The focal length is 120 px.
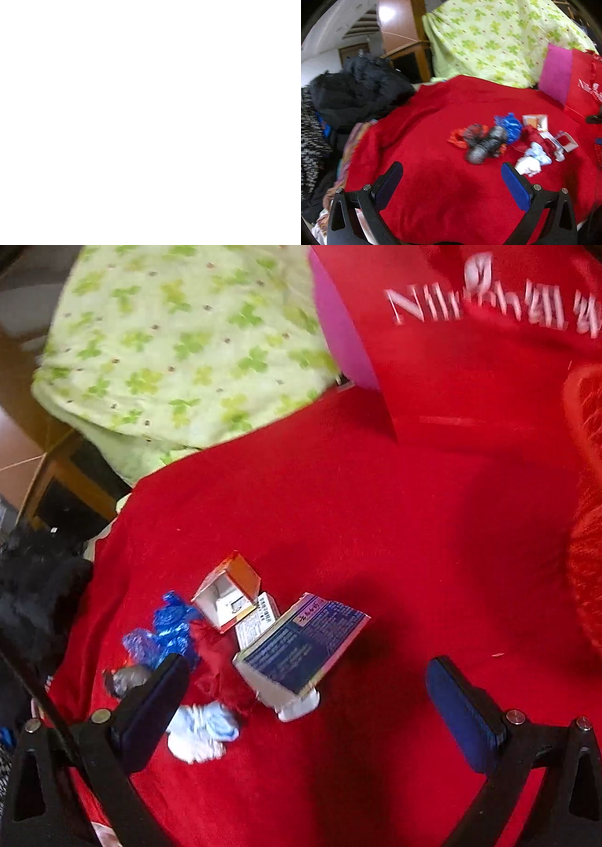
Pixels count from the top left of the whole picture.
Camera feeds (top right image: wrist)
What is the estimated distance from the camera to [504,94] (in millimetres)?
576

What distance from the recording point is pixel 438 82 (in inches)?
25.32

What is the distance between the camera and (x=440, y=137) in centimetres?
37.7

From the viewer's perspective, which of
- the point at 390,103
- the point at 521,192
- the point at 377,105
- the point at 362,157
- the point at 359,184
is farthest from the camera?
the point at 390,103

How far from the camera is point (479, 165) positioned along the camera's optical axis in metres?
0.271

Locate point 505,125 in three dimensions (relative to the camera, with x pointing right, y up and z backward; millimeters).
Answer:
(146, 10, -293)

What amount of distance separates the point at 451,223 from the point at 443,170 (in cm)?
13.4

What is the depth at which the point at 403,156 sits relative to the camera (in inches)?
12.84

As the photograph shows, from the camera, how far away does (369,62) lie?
1.305 feet

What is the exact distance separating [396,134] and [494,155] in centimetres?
34.4

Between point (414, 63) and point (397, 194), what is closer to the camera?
point (397, 194)

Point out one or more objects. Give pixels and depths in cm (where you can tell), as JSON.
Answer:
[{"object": "light green clover-print quilt", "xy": [498, 38], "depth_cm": 69.6}, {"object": "dark crumpled wrapper", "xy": [486, 147], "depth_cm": 25.1}, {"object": "red crumpled scrap", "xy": [534, 135], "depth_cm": 25.4}, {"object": "red plush cloth", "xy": [444, 188], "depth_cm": 23.7}, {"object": "brown wooden pillar", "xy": [397, 24]}]

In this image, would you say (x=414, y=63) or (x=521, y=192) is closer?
(x=521, y=192)

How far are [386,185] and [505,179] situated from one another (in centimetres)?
10.5

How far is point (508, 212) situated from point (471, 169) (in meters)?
0.138

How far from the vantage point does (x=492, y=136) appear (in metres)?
0.251

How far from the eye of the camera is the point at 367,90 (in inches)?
18.00

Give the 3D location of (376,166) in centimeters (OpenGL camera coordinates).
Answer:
(-23.1, -11.3, -28.8)
